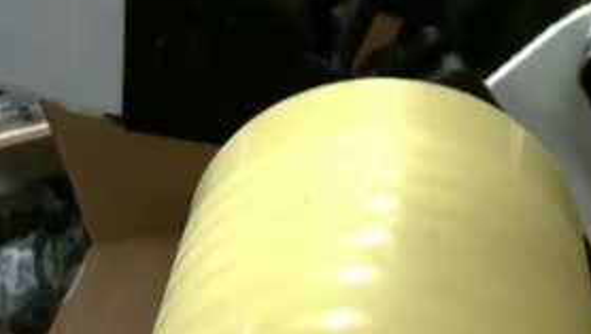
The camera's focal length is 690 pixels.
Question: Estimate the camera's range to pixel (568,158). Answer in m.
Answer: Approximately 0.181 m.

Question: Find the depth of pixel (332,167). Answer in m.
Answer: Approximately 0.093 m.

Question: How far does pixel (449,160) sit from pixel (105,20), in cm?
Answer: Approximately 17.4 cm.

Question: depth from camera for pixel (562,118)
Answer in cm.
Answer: Approximately 17.8 cm.

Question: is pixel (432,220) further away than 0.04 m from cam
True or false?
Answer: True.

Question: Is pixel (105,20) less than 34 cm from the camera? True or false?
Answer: True.

